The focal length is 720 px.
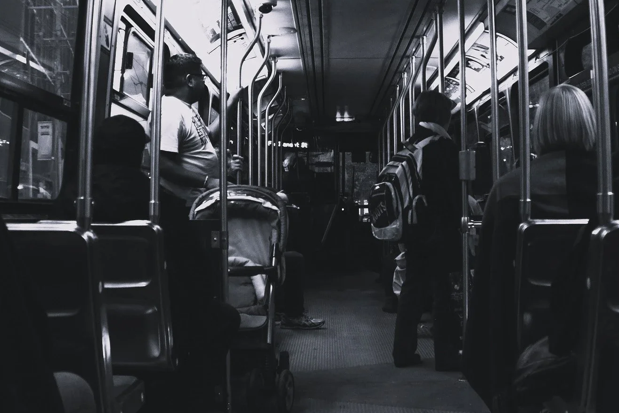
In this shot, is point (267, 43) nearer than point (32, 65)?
No

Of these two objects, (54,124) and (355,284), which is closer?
(54,124)

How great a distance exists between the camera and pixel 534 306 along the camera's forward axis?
239 centimetres

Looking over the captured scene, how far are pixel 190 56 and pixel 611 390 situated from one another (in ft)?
9.08

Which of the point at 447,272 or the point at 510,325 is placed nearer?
the point at 510,325

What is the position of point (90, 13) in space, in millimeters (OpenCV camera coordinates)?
(-523, -463, 1740)

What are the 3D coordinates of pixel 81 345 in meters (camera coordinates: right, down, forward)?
(-0.59, 0.36, 1.90)

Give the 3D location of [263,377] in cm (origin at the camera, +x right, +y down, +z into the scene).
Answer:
(-21, 80, 341)

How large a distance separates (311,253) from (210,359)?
7.42 metres

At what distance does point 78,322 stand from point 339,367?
2.63 m

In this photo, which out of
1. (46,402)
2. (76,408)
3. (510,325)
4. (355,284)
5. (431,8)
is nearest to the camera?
(46,402)

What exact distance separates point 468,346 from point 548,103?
3.02ft

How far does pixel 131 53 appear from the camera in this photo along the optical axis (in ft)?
14.3

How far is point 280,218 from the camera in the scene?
3.72 metres

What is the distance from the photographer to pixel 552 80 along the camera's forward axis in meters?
5.26

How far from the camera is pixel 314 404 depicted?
3529 mm

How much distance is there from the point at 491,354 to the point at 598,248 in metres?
0.96

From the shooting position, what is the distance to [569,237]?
93.8 inches

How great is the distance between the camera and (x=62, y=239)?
6.11 feet

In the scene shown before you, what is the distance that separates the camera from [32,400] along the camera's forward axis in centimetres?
121

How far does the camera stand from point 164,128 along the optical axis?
375 cm

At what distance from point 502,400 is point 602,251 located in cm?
134

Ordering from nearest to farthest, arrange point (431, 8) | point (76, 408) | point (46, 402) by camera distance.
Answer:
point (46, 402), point (76, 408), point (431, 8)
